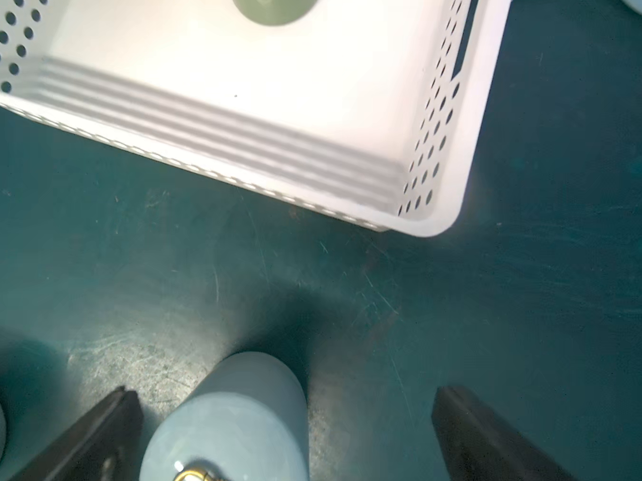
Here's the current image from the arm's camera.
> how to center the jaws on the basket seen at (437, 123)? left or right, up or down, how much
Use centimeters.
9.4cm right / 5.4cm up
> Does the TCP fall short of the basket seen at (437, 123) after 30cm along its heading?
no
